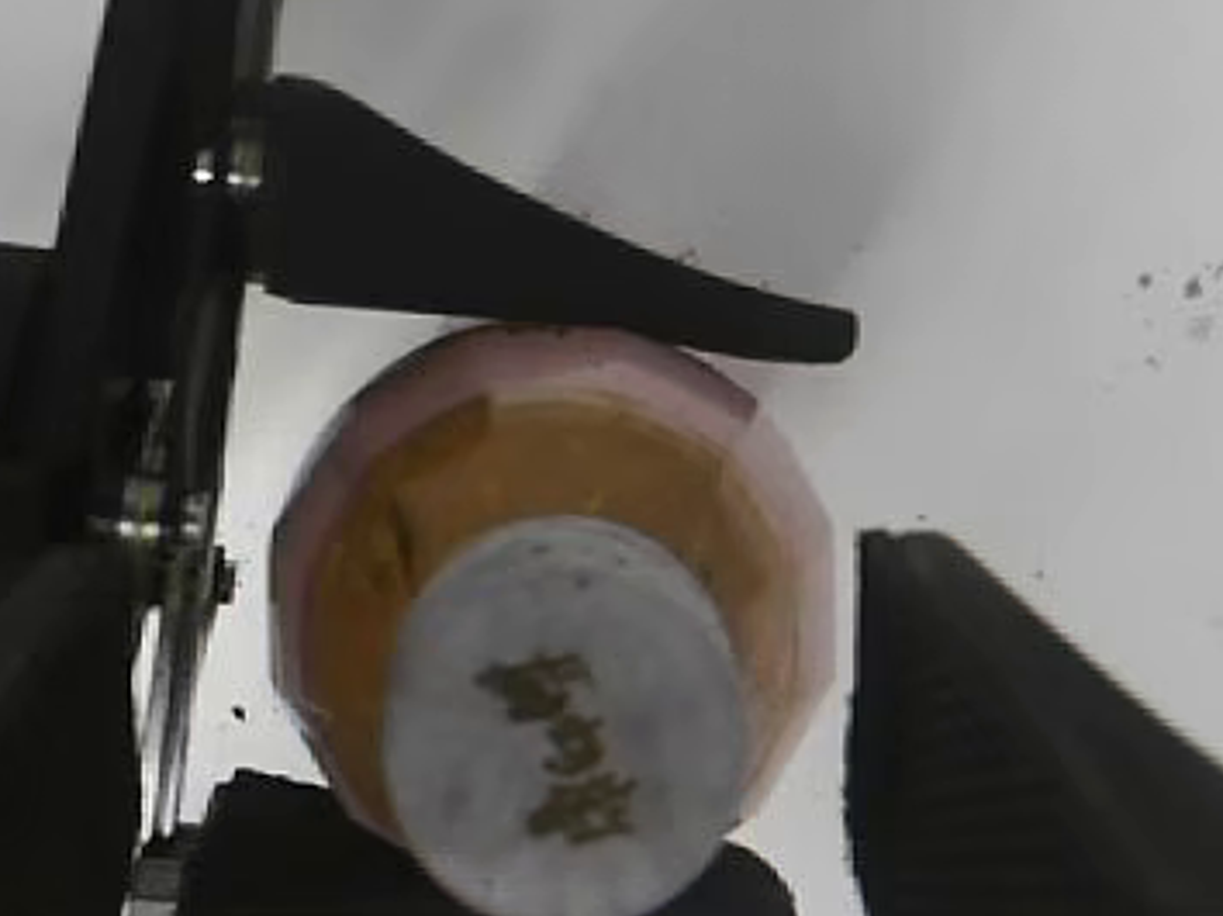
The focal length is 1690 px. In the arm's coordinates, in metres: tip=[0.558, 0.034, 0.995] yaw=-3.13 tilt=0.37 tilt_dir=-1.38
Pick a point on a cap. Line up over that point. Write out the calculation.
Cap: pixel (561, 727)
Going straight down, the gripper lands at: (503, 648)
Offset right in the image ~ 0.004 m
Offset up in the image ~ -0.006 m
Image right, in the arm's axes = (cos(yaw), sin(yaw)) = (cos(-3.13), sin(-3.13)) = (-1.000, -0.012)
Image up, in the arm's axes = (-sin(yaw), cos(yaw)) = (0.012, -1.000)
Move = offset right * image right + offset up * image up = 0.004 * (-1.000, -0.012) + (-0.006) * (0.012, -1.000) = (-0.004, 0.006) m
Target = tip + move = (0.558, 0.034) + (-0.004, 0.006) = (0.554, 0.040) m
Length of the move = sqrt((-0.004)**2 + 0.006**2) = 0.007 m
Lined up already (within 0.02 m)? 0.007 < 0.02, so yes
